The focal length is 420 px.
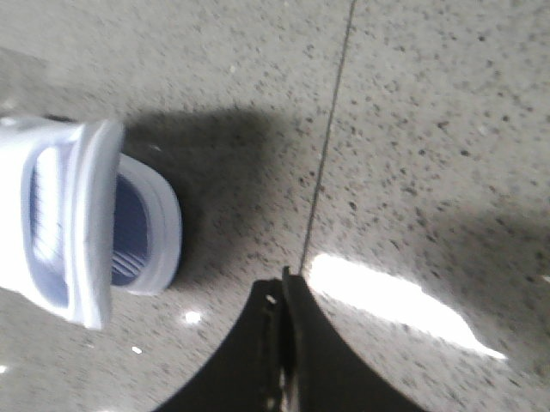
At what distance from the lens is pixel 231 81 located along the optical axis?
236mm

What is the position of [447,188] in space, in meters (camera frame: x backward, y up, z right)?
(-0.164, 0.003, 0.067)

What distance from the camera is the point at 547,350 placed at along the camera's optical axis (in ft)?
0.47

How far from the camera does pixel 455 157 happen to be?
163mm

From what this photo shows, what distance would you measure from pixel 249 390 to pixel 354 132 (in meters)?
0.14

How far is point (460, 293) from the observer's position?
0.523 feet

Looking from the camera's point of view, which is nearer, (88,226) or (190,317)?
(88,226)

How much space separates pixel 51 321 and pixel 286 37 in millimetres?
286

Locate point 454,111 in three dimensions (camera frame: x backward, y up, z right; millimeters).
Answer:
(-164, 33, 70)

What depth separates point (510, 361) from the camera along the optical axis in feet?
0.49

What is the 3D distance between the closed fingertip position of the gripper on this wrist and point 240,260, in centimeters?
11.0

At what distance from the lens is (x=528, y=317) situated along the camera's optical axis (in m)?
0.15

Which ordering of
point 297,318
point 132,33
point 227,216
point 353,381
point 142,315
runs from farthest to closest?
point 132,33, point 142,315, point 227,216, point 297,318, point 353,381

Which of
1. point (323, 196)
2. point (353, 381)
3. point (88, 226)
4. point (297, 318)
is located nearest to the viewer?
point (353, 381)

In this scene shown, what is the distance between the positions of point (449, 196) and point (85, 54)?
0.956 ft

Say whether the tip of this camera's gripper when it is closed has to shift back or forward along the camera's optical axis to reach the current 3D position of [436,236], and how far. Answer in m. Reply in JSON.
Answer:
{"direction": "forward", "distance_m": 0.049}

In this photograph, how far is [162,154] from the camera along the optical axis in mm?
267

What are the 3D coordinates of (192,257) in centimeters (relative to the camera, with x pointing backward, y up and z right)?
(-24.7, -3.6, -4.7)

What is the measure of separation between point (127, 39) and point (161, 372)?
0.730 feet

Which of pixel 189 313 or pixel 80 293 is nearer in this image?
pixel 80 293

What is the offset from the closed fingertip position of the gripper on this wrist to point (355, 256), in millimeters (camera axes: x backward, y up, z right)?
(-68, 6, 33)

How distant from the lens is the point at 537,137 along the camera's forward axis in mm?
147

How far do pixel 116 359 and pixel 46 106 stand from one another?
219 mm

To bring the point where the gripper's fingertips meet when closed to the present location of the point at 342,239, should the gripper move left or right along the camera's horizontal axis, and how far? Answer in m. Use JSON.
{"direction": "right", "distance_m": 0.028}

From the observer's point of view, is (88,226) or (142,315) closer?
(88,226)

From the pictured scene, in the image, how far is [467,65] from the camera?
0.531ft
